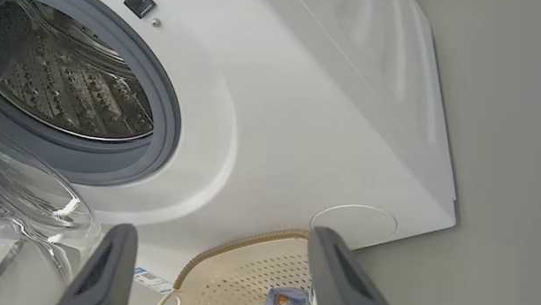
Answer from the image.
Q1. How much distance separates the camera from pixel (129, 3), in metres?
A1. 0.375 m

Q2. Estimate the camera's range to the basket at (217, 275). I need it in metres.
A2. 0.672 m

Q3. Guess how far pixel (465, 123) is from the lens. I need it in metres.
A3. 0.677 m

Q4. distance the basket at (217, 275) and pixel (420, 73)
I need it in metres.
A4. 0.416 m

Q5. What's nearer the camera in this picture, pixel (332, 97) or pixel (424, 237)?
A5. pixel (332, 97)

Q6. Is the separation between pixel (496, 236) and the camera under 0.4 m? (yes/no)
A6. no

Q7. Let me check the distance from pixel (424, 237) to pixel (496, 236). I need it in metres.
A7. 0.084 m

Q8. camera to pixel (273, 283) distance pls
I need it in metres.
A8. 0.666 m

